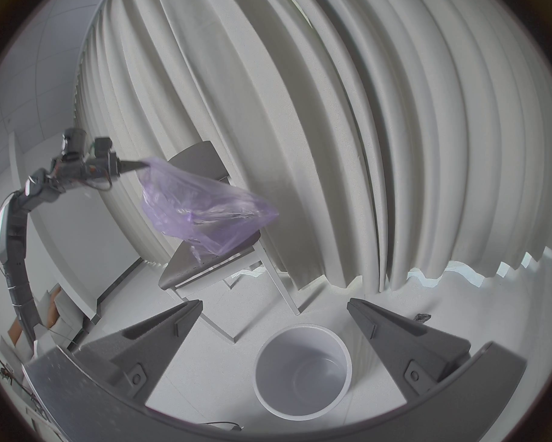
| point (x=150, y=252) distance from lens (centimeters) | 163.5 |
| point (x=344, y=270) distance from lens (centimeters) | 54.7 |
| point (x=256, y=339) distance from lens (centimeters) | 57.0 |
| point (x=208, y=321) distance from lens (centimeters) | 51.4 |
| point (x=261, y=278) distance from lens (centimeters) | 91.5 |
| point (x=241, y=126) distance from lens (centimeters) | 42.0 |
